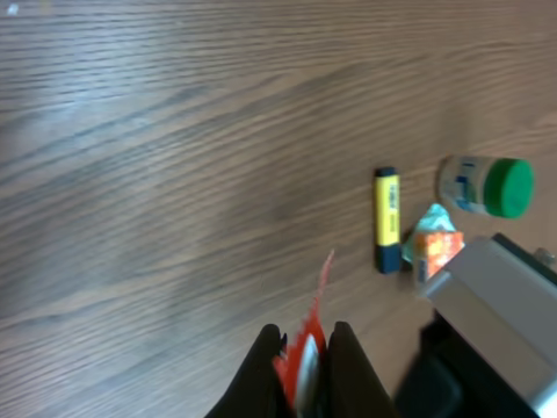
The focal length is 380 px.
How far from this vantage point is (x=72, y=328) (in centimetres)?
26.6

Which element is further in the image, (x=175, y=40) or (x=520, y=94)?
(x=520, y=94)

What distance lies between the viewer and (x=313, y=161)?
13.73 inches

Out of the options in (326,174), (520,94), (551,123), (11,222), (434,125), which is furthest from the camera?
(551,123)

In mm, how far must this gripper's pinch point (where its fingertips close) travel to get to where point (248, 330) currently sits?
262

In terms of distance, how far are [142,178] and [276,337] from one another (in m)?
0.217

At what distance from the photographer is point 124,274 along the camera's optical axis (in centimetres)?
27.9

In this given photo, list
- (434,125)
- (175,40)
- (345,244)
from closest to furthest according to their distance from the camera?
(175,40) → (345,244) → (434,125)

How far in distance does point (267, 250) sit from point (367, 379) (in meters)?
0.277

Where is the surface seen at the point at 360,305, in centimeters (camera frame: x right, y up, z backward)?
(9.1, -10.8, -41.5)

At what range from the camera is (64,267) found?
0.257 meters

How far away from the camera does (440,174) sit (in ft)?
1.458

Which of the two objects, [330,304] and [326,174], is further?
[330,304]

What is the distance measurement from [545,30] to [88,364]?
68.6cm

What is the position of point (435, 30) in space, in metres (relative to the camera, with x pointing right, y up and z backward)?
(0.172, 0.195, -0.402)

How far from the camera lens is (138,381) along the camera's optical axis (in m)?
0.298

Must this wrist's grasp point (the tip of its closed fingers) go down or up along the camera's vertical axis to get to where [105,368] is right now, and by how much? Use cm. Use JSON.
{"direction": "down", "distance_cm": 8.4}

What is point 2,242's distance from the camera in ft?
0.777

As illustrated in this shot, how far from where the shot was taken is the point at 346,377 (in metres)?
0.063

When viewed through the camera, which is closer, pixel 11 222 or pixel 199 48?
pixel 11 222

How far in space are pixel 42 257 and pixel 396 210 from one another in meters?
0.315

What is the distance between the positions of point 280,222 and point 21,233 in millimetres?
190

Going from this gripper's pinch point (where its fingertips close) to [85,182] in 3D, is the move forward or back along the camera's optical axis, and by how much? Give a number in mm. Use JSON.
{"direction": "forward", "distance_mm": 159}

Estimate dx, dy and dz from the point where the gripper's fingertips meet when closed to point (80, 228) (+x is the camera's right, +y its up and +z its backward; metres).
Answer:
(-0.136, 0.021, -0.162)

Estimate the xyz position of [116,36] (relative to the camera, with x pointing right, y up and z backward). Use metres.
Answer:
(-0.105, 0.112, -0.249)

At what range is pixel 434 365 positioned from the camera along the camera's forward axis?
0.140 m
